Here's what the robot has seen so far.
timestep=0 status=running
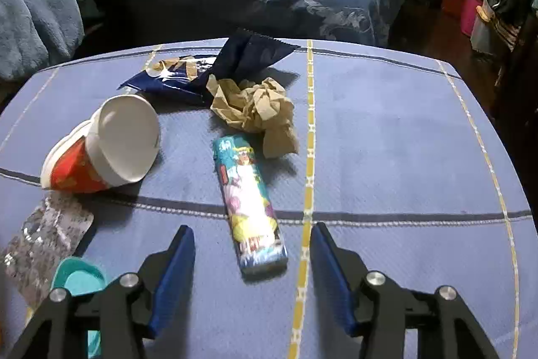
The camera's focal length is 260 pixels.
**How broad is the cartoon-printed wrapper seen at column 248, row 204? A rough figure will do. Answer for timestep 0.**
0.02 m

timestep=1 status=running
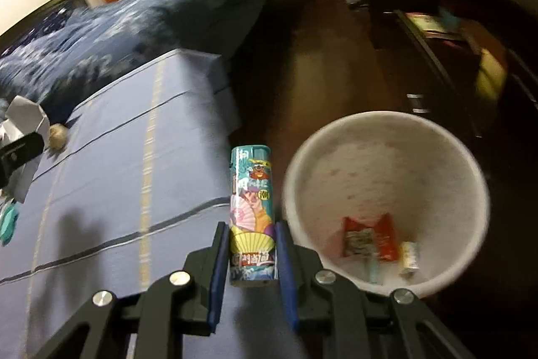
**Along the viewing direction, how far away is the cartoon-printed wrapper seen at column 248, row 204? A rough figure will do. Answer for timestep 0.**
The camera is 0.13 m from the cartoon-printed wrapper seen at column 248, row 204.

